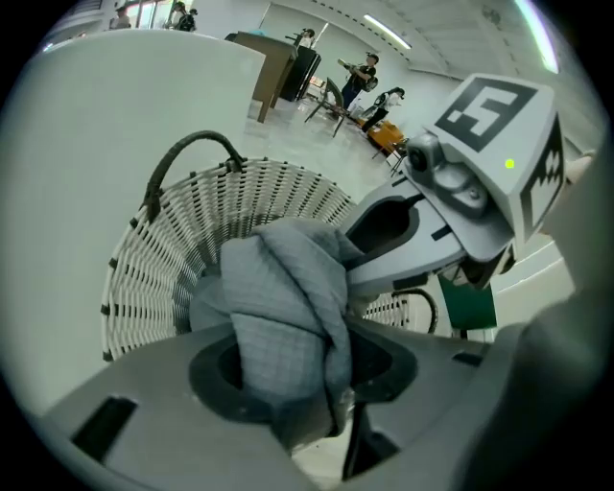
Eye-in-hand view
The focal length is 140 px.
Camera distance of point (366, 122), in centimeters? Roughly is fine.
about 264 centimeters
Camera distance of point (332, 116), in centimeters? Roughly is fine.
about 242 centimeters
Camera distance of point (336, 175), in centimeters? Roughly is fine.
about 114 centimeters
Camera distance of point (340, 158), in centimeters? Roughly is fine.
about 136 centimeters
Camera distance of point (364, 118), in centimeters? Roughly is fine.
about 284 centimeters
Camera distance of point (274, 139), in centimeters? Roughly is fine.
about 103 centimeters
